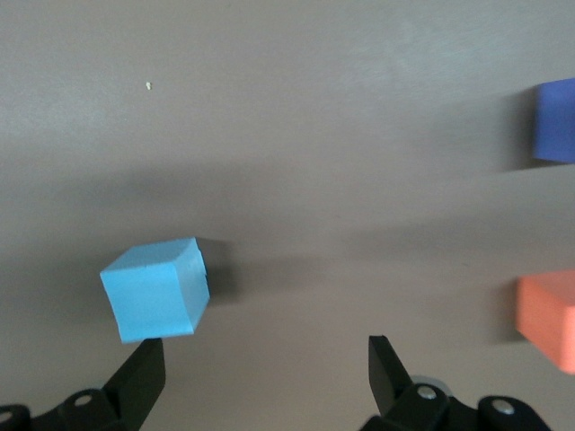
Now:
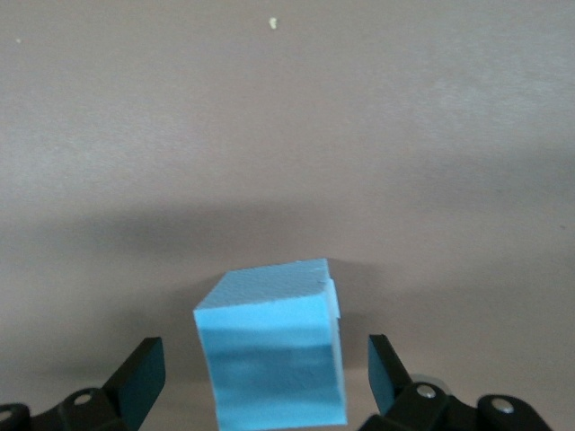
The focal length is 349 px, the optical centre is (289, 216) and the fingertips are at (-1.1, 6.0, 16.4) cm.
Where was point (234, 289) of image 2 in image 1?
[129, 259]
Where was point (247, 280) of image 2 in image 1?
[140, 252]
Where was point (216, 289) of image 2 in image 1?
[118, 259]
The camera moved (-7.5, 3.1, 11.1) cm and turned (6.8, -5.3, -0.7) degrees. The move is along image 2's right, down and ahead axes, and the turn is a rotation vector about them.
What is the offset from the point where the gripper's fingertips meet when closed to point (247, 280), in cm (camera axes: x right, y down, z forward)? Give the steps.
In image 1: (140, 252)
Lens distortion: small
Corrected for the turn = (140, 252) rotated by (-6.8, 5.3, 0.7) degrees = (174, 291)
Parallax in x = 174 − 247 = -73 px
Pixels from centre = 174 − 289 = -115 px
Depth = (focal length × move right − pixels from centre × move ahead) ÷ parallax = (349 × (-7.5) − (-115) × 11.1) ÷ (-73) = (-2617.5 − (-1276.5)) ÷ (-73) = -1341 ÷ (-73) = 18.4 cm
Right of the camera = (x − centre x) × depth ÷ focal length = (247 − 289) × 18.4 ÷ 349 = -2.2 cm
Down from the camera = (y − centre y) × depth ÷ focal length = (280 − 216) × 18.4 ÷ 349 = 3.4 cm
Offset = (right, down, depth) − fingertips = (-2.2, 3.4, 18.4) − (-1.1, 6.0, 16.4) = (-1.1, -2.6, 2.0) cm
Would the fingertips close on that exact spot? no
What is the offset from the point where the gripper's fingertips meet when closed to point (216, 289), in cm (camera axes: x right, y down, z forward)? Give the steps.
In image 1: (118, 259)
Lens distortion: small
Corrected for the turn = (118, 259) rotated by (-6.8, 5.3, 0.7) degrees = (153, 297)
Parallax in x = 153 − 216 = -63 px
Pixels from centre = 153 − 289 = -136 px
Depth = (focal length × move right − pixels from centre × move ahead) ÷ parallax = (349 × (-7.5) − (-136) × 11.1) ÷ (-63) = (-2617.5 − (-1509.6)) ÷ (-63) = -1107.9 ÷ (-63) = 17.6 cm
Right of the camera = (x − centre x) × depth ÷ focal length = (216 − 289) × 17.6 ÷ 349 = -3.7 cm
Down from the camera = (y − centre y) × depth ÷ focal length = (289 − 216) × 17.6 ÷ 349 = 3.7 cm
Offset = (right, down, depth) − fingertips = (-3.7, 3.7, 17.6) − (-1.1, 6.0, 16.4) = (-2.6, -2.3, 1.2) cm
Would the fingertips close on that exact spot? no
